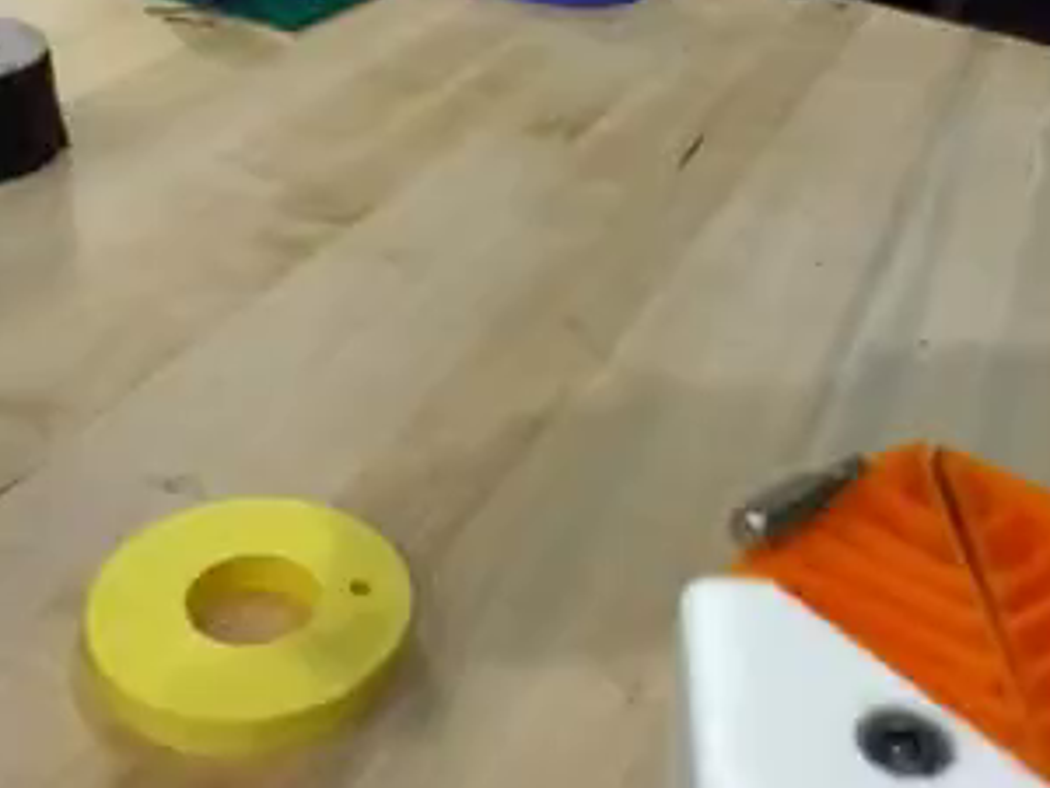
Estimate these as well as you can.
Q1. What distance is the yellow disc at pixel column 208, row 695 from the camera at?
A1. 33.4 cm.

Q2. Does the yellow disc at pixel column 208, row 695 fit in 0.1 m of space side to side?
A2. Yes.

